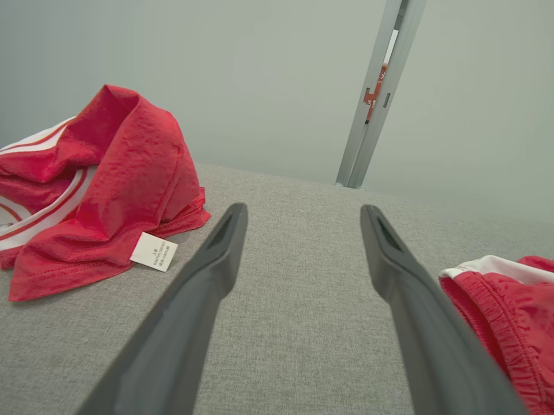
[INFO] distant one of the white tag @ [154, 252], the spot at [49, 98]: The spot at [49, 98]
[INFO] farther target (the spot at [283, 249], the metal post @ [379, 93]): The metal post @ [379, 93]
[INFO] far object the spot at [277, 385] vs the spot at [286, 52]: The spot at [286, 52]
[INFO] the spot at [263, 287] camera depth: 252 mm
